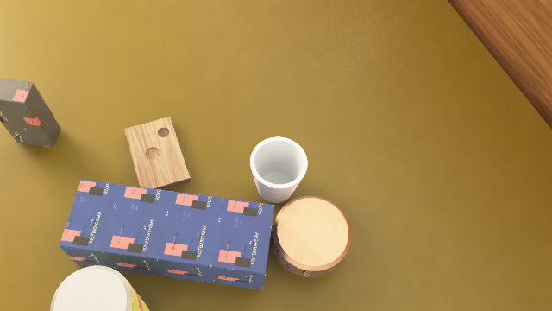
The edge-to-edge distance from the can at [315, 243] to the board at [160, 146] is 11.3 cm.
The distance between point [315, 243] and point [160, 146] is 21.8 cm.
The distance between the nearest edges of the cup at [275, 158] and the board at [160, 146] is 7.6 cm.
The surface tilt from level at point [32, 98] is 89°.
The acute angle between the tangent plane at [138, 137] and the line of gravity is 90°.
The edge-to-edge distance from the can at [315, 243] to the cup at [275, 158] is 0.8 cm.
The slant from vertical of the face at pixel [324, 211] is 90°.
